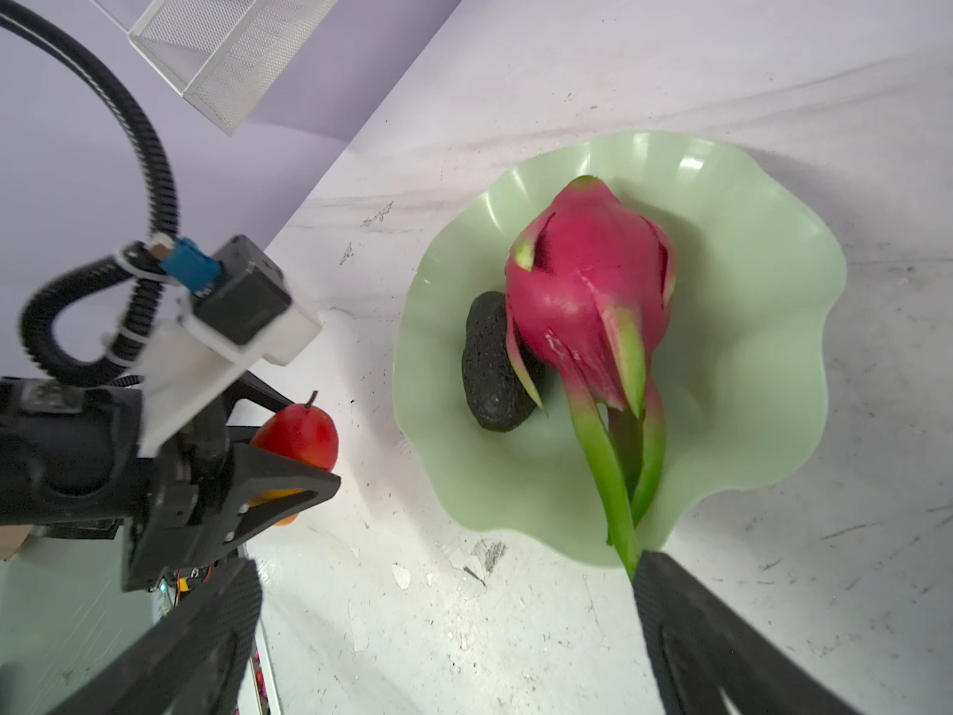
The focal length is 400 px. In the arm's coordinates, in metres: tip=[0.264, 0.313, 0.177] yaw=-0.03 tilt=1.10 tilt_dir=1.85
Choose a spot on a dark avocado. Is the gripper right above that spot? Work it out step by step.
Dark avocado: pixel (498, 400)
Going straight down, the gripper lands at: (595, 591)
Gap right in the image ~ -0.026 m
Gap up in the image ~ 0.089 m
Image right, in the arm's axes = (cos(yaw), sin(yaw)) = (cos(-0.03), sin(-0.03)) = (1.000, -0.030)
Image up, in the arm's axes = (-sin(yaw), cos(yaw)) = (0.030, 1.000)
Move = gap right * image right + gap up * image up = -0.026 * (1.000, -0.030) + 0.089 * (0.030, 1.000) = (-0.023, 0.090) m
Target = tip + move = (0.264, 0.313) + (-0.023, 0.090) = (0.241, 0.403) m
Distance to move = sqrt((-0.023)**2 + 0.090**2) = 0.093 m
Lined up (within 0.02 m)? 0.093 >= 0.02, so no
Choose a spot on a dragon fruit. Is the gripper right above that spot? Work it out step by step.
Dragon fruit: pixel (589, 269)
Going straight down, the gripper lands at: (595, 591)
Gap right in the image ~ 0.042 m
Gap up in the image ~ 0.117 m
Image right, in the arm's axes = (cos(yaw), sin(yaw)) = (cos(-0.03), sin(-0.03)) = (1.000, -0.030)
Image up, in the arm's axes = (-sin(yaw), cos(yaw)) = (0.030, 1.000)
Move = gap right * image right + gap up * image up = 0.042 * (1.000, -0.030) + 0.117 * (0.030, 1.000) = (0.046, 0.116) m
Target = tip + move = (0.264, 0.313) + (0.046, 0.116) = (0.310, 0.429) m
Distance to move = sqrt(0.046**2 + 0.116**2) = 0.125 m
Lined up (within 0.02 m)? 0.125 >= 0.02, so no
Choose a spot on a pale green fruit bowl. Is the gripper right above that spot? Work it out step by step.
Pale green fruit bowl: pixel (741, 376)
Going straight down, the gripper lands at: (595, 591)
Gap right in the image ~ 0.089 m
Gap up in the image ~ 0.076 m
Image right, in the arm's axes = (cos(yaw), sin(yaw)) = (cos(-0.03), sin(-0.03)) = (1.000, -0.030)
Image up, in the arm's axes = (-sin(yaw), cos(yaw)) = (0.030, 1.000)
Move = gap right * image right + gap up * image up = 0.089 * (1.000, -0.030) + 0.076 * (0.030, 1.000) = (0.091, 0.073) m
Target = tip + move = (0.264, 0.313) + (0.091, 0.073) = (0.355, 0.386) m
Distance to move = sqrt(0.091**2 + 0.073**2) = 0.117 m
Lined up (within 0.02 m)? 0.117 >= 0.02, so no
